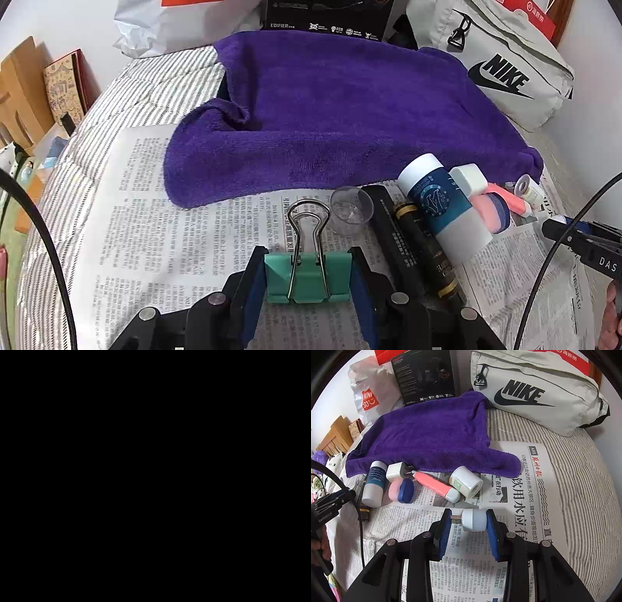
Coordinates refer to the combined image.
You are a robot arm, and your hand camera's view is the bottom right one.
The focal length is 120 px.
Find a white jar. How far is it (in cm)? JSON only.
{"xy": [467, 481], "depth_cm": 13.5}
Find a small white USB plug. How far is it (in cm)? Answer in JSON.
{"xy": [473, 520], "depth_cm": 10.4}
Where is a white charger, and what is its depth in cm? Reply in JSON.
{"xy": [396, 472], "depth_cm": 15.4}
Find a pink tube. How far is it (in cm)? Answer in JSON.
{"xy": [435, 486], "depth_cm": 15.3}
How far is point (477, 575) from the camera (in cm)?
9.9
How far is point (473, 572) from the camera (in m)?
0.10
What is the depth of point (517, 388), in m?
0.19
